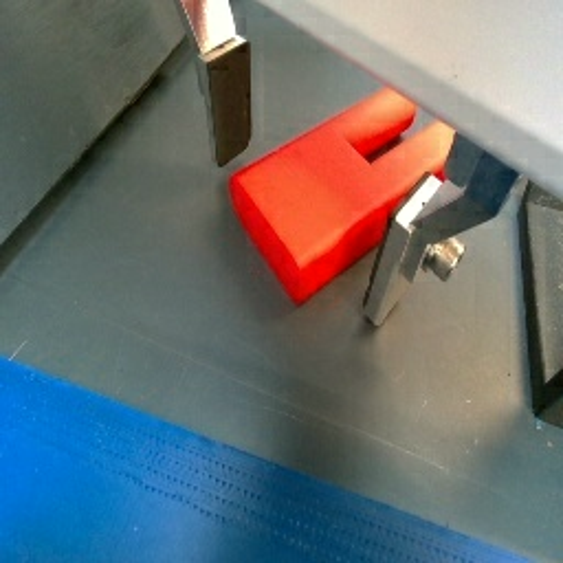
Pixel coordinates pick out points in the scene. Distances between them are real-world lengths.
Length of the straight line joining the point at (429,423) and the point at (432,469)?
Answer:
about 1.1cm
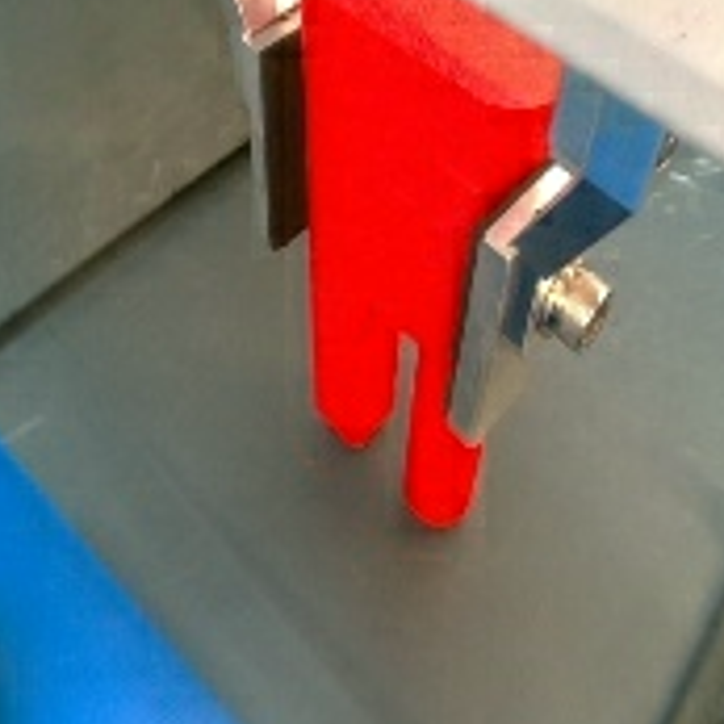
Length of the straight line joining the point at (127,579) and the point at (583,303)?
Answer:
about 13.4cm
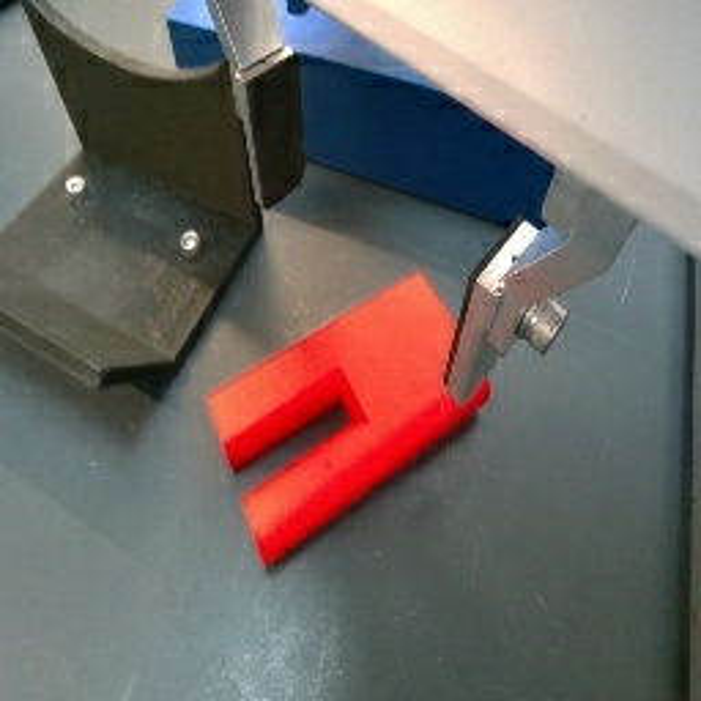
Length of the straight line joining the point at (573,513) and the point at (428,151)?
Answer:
about 14.5cm
